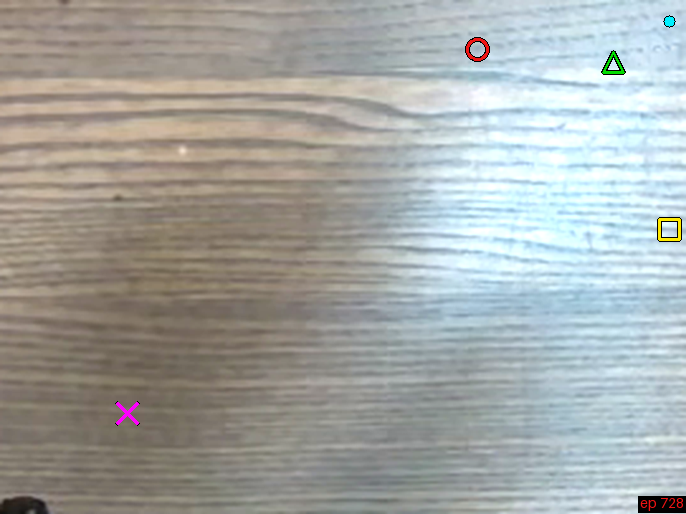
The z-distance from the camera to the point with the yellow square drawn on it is 262 mm.
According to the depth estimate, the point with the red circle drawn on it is 266 mm from the camera.
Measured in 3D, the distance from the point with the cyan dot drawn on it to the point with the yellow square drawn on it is 69 mm.
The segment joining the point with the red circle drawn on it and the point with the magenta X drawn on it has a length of 164 mm.
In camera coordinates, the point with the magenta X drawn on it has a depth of 280 mm.
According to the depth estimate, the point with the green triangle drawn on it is 262 mm from the camera.
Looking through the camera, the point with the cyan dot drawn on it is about 260 mm away.
